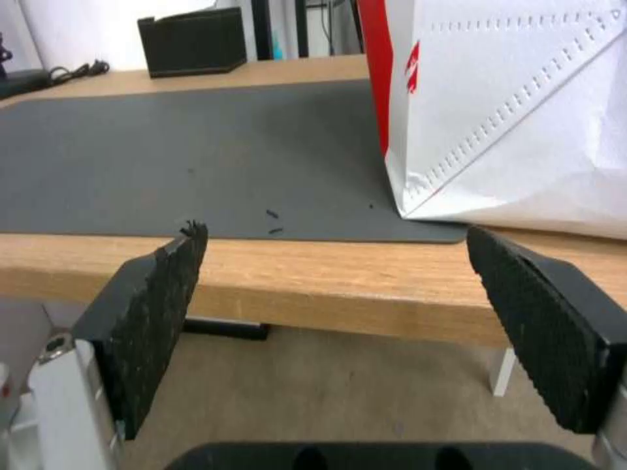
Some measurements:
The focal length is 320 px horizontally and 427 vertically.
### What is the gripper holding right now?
It isn't holding anything; its jaws are open and there is nothing between them.

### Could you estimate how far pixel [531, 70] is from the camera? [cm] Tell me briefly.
Pixel [531, 70] sits 18.6 centimetres from the camera.

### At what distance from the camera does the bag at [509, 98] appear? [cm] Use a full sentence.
The estimated depth of the bag at [509, 98] from the camera is 19.4 centimetres.

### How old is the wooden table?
The photo can't show how old the table is.

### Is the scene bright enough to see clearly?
Yes, the scene is well lit, though the picture is a little soft.

